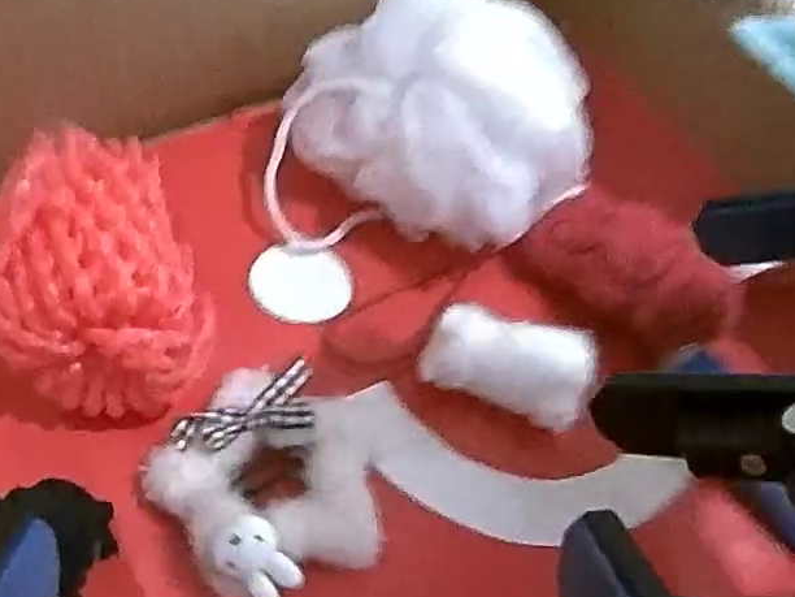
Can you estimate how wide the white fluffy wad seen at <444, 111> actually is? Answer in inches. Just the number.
3.6

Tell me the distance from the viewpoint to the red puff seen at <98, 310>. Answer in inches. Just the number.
7.3

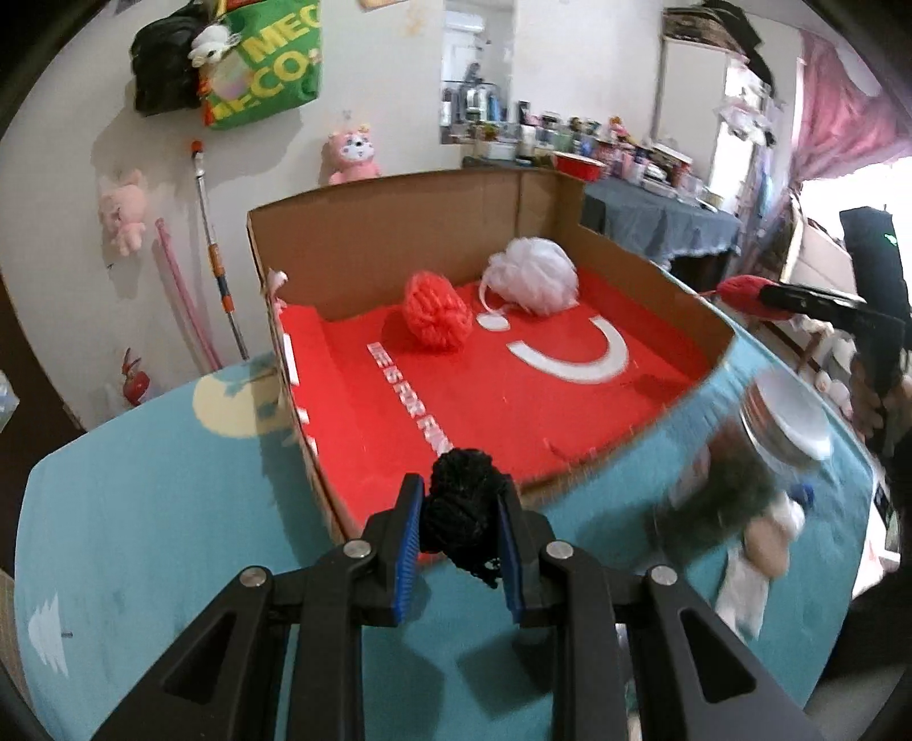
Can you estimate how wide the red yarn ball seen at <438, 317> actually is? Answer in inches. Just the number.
2.0

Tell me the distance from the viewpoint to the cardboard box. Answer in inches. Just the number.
11.4

